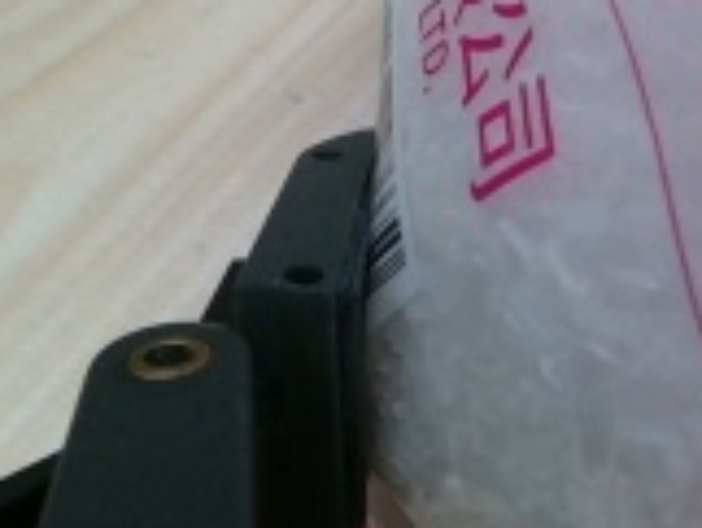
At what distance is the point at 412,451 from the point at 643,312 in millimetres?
22

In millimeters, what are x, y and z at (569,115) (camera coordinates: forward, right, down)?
(64, 15, -10)

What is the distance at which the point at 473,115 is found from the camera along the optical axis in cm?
7.1

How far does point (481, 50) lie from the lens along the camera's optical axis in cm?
7.2

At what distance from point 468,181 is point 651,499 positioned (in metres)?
0.026

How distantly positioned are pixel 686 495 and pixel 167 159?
11.6 cm

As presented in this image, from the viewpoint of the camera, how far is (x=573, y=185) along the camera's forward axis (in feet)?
0.207

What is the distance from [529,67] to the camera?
0.068 metres

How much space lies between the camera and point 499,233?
0.220 ft

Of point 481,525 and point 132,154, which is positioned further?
point 132,154

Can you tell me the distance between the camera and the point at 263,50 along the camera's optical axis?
0.165 meters

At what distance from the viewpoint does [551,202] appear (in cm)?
6.4

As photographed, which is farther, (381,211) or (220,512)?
(381,211)

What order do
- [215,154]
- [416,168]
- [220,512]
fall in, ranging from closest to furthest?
[220,512], [416,168], [215,154]

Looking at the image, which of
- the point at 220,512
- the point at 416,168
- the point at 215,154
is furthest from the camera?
the point at 215,154

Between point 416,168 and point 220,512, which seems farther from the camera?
point 416,168

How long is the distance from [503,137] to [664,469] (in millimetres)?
26

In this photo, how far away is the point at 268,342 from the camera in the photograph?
71 mm

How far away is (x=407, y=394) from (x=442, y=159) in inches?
0.71

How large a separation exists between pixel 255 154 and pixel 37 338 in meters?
0.042

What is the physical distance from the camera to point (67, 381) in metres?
0.142

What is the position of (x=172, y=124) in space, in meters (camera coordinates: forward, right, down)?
(0.160, -0.028, -0.023)

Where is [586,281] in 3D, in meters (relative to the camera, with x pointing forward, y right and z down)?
(0.062, 0.016, 0.001)
